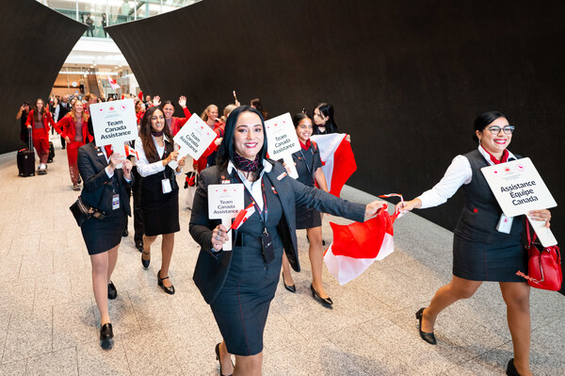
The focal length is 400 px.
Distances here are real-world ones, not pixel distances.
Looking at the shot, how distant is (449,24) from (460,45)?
0.29m

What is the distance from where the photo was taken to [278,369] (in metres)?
2.87

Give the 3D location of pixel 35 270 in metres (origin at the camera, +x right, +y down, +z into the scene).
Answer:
(-2.80, 0.94, 4.57)

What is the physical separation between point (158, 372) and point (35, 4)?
42.1 feet

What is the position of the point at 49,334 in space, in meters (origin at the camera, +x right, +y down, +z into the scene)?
(-1.91, 1.20, 3.31)

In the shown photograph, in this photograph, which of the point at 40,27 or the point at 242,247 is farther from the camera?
the point at 40,27

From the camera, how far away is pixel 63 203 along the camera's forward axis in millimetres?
7648

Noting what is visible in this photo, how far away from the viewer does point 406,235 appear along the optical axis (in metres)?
5.81

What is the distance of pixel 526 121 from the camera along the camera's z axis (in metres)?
4.20

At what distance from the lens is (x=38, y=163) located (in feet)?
40.2

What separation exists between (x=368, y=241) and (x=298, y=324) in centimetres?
124

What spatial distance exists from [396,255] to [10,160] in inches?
511

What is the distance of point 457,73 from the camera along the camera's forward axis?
16.7 ft

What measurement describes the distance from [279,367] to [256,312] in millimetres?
1095

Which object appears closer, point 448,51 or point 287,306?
point 287,306

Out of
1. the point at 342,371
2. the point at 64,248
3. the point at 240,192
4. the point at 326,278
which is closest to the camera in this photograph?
the point at 240,192

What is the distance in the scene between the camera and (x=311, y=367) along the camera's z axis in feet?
9.45

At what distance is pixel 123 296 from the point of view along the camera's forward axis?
3.96 m

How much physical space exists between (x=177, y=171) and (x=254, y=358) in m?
2.35

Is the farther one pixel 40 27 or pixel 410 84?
pixel 40 27

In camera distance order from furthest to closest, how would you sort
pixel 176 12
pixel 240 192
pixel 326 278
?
pixel 176 12
pixel 326 278
pixel 240 192

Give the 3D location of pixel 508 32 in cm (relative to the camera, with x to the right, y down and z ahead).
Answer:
(232, -160, 414)

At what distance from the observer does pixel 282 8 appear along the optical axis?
8.24 metres
